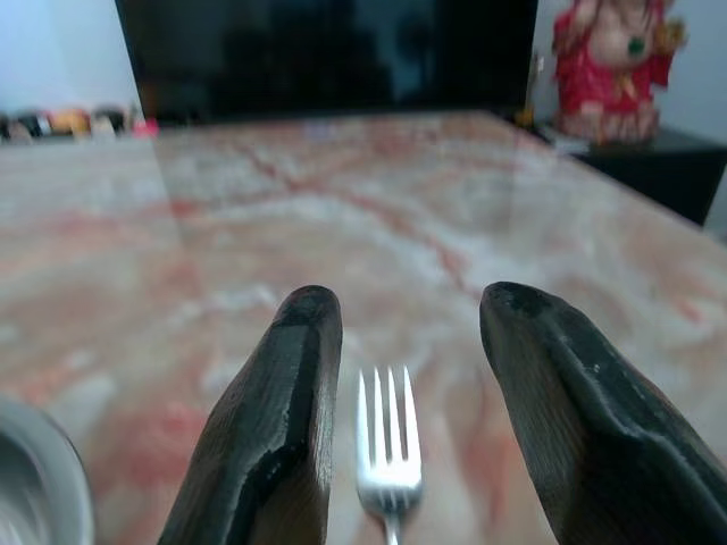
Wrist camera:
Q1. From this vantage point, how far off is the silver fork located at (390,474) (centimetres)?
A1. 15.7 centimetres

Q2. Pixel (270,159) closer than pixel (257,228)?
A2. No

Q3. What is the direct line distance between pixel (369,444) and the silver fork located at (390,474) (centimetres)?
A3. 1.4 centimetres

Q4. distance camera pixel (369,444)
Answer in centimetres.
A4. 16.8 centimetres

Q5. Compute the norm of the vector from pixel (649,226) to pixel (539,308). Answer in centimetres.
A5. 31.9 centimetres

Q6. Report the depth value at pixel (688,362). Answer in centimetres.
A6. 20.8 centimetres

